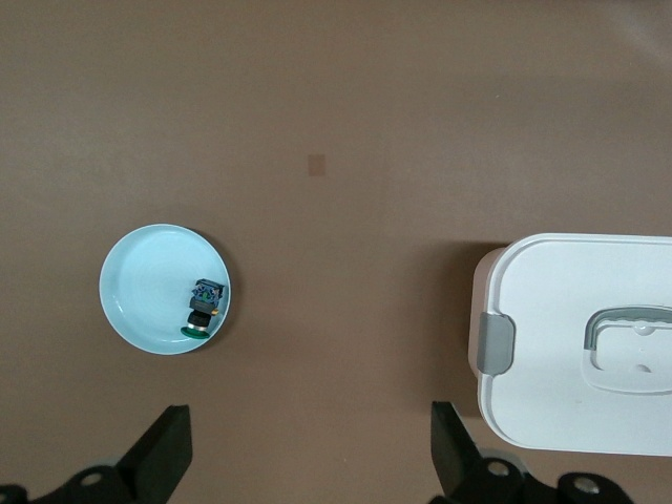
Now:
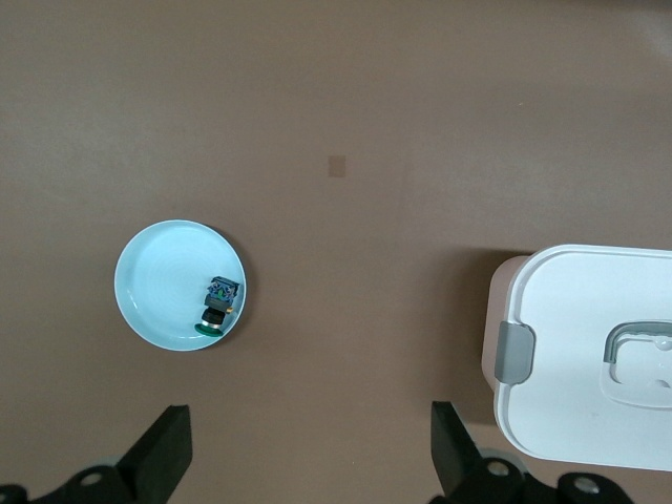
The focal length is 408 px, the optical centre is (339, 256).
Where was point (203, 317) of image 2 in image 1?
[189, 320]
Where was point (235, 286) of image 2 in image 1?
[220, 287]
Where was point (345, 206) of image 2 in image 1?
[327, 204]
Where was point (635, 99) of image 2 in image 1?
[611, 87]
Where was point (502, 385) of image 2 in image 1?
[484, 376]
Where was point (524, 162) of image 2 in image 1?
[503, 154]
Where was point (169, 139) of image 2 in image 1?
[149, 144]
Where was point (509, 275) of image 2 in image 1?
[488, 267]
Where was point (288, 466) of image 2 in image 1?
[279, 466]
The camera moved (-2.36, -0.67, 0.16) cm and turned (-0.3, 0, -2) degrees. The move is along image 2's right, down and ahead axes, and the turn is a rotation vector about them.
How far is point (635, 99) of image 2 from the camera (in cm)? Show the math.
In image 1: (611, 87)
Lens distortion: small
Corrected for the turn = (611, 87) rotated by (0.3, 0, 2) degrees = (617, 94)
Shift in x = 617 - 635 = -18 px
Pixels from centre = 617 - 339 = 278 px
Depth = (focal length × move right - pixels from centre × move ahead) / shift = (408 × (-2.36) - 278 × 0.16) / (-18) = (-962.88 - 44.48) / (-18) = -1007.36 / (-18) = 56.0 cm
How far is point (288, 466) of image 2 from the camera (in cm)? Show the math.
In image 1: (279, 466)
Lens distortion: small
Corrected for the turn = (279, 466) rotated by (0.3, 0, 2) degrees = (272, 461)
Shift in x = 272 - 288 = -16 px
Pixels from centre = 272 - 339 = -67 px
Depth = (focal length × move right - pixels from centre × move ahead) / shift = (408 × (-2.36) - (-67) × 0.16) / (-16) = (-962.88 - (-10.72)) / (-16) = -952.16 / (-16) = 59.5 cm
